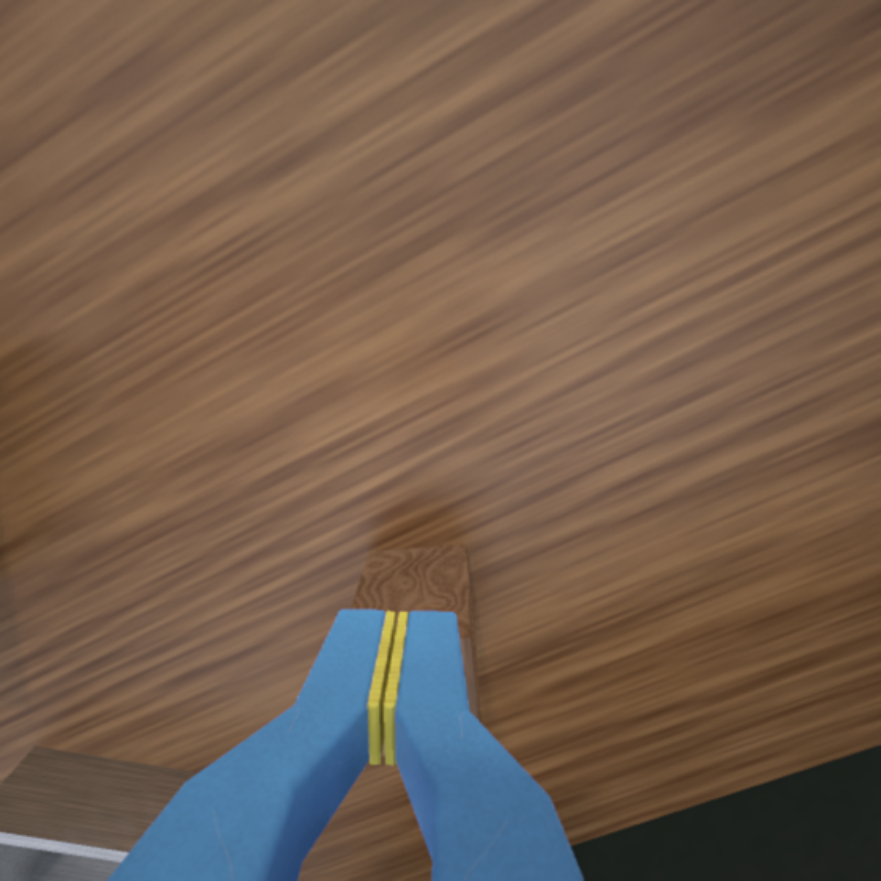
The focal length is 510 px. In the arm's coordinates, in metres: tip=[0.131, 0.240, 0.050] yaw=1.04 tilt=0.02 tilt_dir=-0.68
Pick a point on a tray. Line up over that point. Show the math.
Tray: pixel (77, 814)
Spot straight below the gripper: (424, 467)
Offset right in the image ≈ -0.150 m
Offset up in the image ≈ -0.154 m
Image right, in the arm's axes = (cos(yaw), sin(yaw)) = (cos(1.04), sin(1.04)) = (0.506, 0.862)
Image up, in the arm's axes = (-sin(yaw), cos(yaw)) = (-0.862, 0.506)
Move = offset right × image right + offset up × image up = -0.150 × (0.506, 0.862) + (-0.154) × (-0.862, 0.506) = (0.057, -0.207) m
Target = tip + move = (0.131, 0.240) + (0.057, -0.207) = (0.188, 0.033) m
Length of the move = √(0.057² + (-0.207)²) = 0.215 m
Lined up before moving (within 0.02 m)? 0.215 ≥ 0.02, so no
